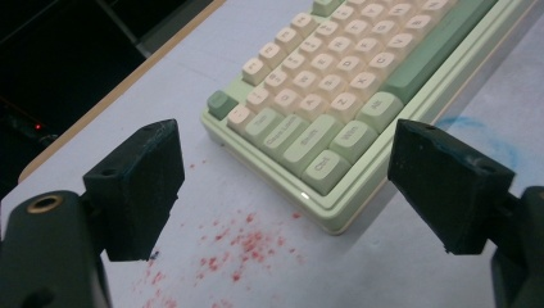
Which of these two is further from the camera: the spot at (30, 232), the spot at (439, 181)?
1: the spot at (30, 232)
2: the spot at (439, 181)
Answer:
2
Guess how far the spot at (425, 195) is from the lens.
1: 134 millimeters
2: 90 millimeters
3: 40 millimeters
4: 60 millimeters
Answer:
2
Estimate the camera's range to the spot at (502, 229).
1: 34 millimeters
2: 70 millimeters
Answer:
2
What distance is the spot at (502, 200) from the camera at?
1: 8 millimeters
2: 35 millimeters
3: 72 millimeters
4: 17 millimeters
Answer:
3
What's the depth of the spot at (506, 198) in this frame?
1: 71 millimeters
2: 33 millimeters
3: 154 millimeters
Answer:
1
